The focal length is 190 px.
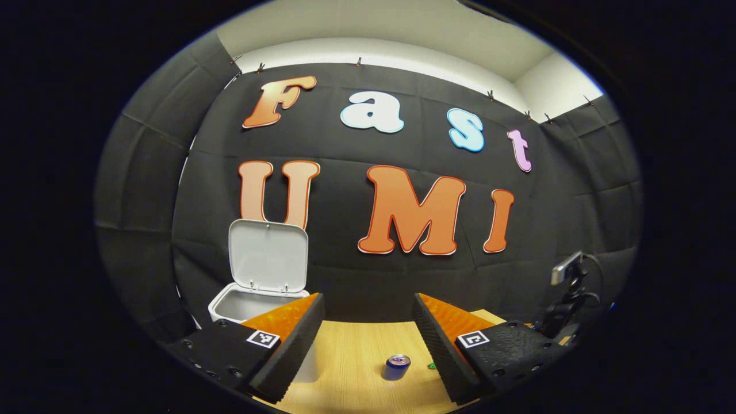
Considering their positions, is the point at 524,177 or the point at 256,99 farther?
the point at 524,177

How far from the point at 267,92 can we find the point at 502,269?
4.866ft

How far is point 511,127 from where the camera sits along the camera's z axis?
0.709 metres

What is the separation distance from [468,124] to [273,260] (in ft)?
3.149

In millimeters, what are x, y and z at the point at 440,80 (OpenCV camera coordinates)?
(376, -764, 667)

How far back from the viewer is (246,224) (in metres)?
0.380

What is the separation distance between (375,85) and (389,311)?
1099 mm

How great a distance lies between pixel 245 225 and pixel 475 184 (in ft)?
2.651

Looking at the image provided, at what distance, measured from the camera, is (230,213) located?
22.64 inches

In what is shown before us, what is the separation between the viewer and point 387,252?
0.610 meters

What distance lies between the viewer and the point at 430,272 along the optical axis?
0.646 meters

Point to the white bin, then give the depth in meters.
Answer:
(239, 303), 0.360 meters

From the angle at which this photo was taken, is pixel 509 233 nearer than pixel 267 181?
No

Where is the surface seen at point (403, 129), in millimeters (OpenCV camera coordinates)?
(134, -350, 629)

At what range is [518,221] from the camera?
67.9 centimetres

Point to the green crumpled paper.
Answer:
(431, 365)

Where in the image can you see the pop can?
[397,367]

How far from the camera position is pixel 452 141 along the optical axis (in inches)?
25.88

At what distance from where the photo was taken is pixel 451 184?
636mm

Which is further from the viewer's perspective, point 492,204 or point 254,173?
point 492,204
